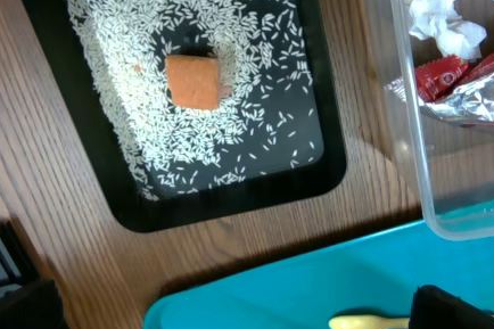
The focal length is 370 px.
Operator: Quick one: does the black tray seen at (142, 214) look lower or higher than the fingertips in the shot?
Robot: Higher.
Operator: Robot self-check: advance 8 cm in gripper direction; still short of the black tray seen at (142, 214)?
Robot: Yep.
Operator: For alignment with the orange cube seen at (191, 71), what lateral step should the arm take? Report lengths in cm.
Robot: 3.2 cm to the left.
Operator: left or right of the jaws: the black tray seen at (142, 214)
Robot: Left.
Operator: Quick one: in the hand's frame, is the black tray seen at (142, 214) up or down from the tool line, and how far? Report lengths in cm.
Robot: 10.2 cm down.
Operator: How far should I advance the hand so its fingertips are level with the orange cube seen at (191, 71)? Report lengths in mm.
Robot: 197 mm.
